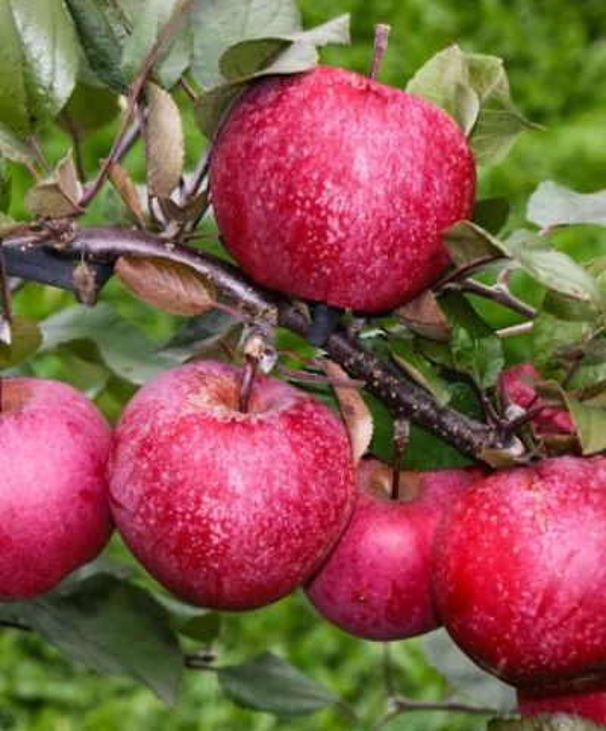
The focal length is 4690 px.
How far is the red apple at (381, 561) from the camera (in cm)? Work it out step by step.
Edge pixels: (407, 471), (365, 639)
Physical size ≈ 5.5 cm
Apparent size = √((407 - 365)² + (639 - 471)²) = 173 px
Depth = focal length × physical size / apparent size = 4690 × 5.5 / 173 = 149.1 cm
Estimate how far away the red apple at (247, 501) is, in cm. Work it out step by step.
Edge pixels: (232, 364), (232, 611)
Physical size ≈ 7.4 cm
Apparent size = 611 - 364 = 247 px
Depth = focal length × physical size / apparent size = 4690 × 7.4 / 247 = 140.5 cm
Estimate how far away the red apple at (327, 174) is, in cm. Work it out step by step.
Edge pixels: (210, 189), (475, 189)
Physical size ≈ 7.9 cm
Apparent size = 475 - 210 = 265 px
Depth = focal length × physical size / apparent size = 4690 × 7.9 / 265 = 139.8 cm
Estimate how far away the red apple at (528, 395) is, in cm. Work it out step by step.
Edge pixels: (509, 366), (561, 435)
Physical size ≈ 2.7 cm
Apparent size = √((561 - 509)² + (435 - 366)²) = 86 px
Depth = focal length × physical size / apparent size = 4690 × 2.7 / 86 = 147.2 cm
